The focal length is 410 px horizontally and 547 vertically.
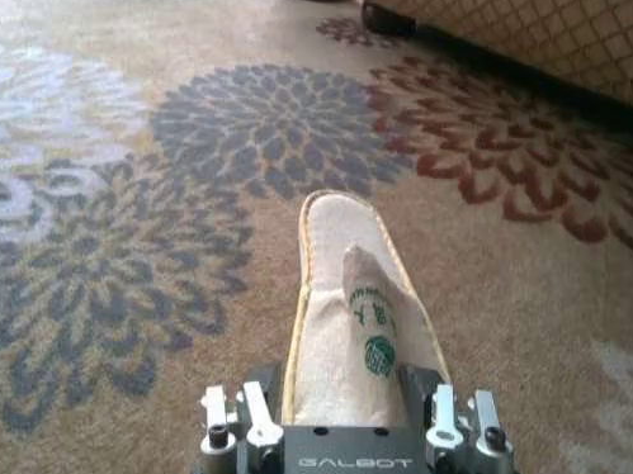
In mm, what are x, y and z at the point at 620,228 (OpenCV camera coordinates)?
(326, -7, 432)

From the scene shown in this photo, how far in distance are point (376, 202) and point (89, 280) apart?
0.270 metres

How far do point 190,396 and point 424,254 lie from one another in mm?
223

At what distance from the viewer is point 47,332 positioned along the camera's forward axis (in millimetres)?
282

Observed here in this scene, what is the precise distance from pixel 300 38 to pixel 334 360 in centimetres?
69.4

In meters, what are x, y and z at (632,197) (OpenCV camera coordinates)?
(0.377, -0.036, 0.482)

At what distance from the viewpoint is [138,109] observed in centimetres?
54.5

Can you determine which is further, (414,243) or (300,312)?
(414,243)

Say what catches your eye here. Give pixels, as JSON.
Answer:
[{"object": "white scrap", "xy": [348, 316]}]

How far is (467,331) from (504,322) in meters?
0.034

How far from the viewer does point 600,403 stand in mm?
274

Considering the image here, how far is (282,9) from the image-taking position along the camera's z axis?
3.354 ft

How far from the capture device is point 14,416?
0.238 m

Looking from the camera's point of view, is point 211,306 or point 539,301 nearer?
point 211,306

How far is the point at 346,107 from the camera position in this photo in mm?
611

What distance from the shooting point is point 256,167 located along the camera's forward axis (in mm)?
461

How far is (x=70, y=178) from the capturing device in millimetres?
419

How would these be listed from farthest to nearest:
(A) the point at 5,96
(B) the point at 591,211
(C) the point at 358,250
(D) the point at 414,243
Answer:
(A) the point at 5,96, (B) the point at 591,211, (D) the point at 414,243, (C) the point at 358,250
